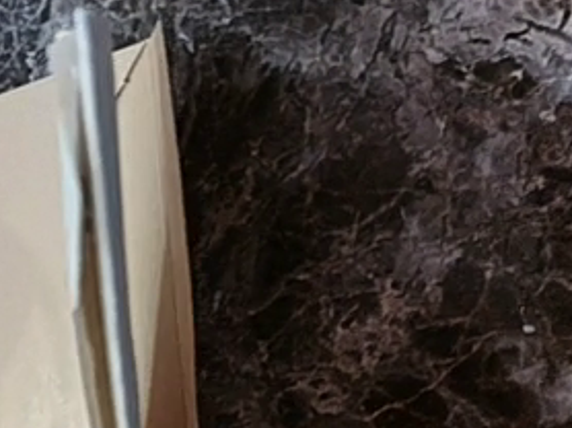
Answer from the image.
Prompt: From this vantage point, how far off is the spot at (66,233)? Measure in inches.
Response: 6.5 inches

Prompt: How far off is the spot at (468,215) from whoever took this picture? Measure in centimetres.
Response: 12.3 centimetres

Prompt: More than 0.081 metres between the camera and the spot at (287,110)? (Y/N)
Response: Y

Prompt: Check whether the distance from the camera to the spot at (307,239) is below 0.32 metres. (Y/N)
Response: Y

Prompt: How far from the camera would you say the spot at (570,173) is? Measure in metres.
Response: 0.114 metres

